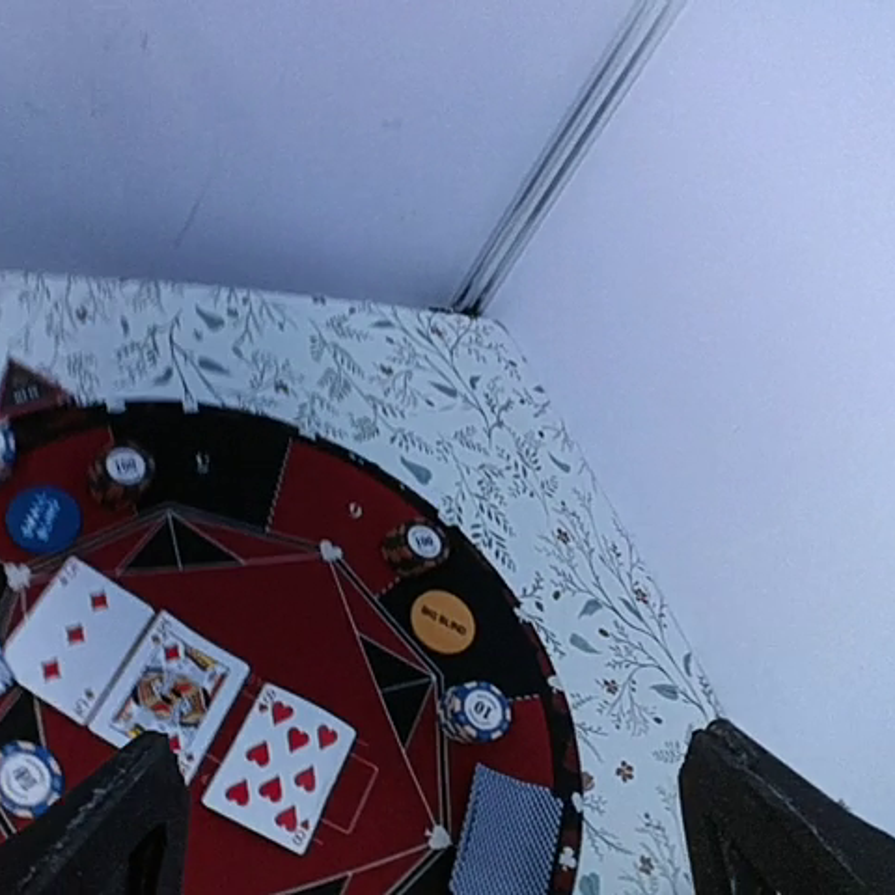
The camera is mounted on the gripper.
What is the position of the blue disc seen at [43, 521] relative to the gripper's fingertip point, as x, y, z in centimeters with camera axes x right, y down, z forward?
[-23.6, -0.5, 24.7]
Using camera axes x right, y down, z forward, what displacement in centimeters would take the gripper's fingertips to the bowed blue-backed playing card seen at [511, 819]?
[5.2, 18.3, 25.5]
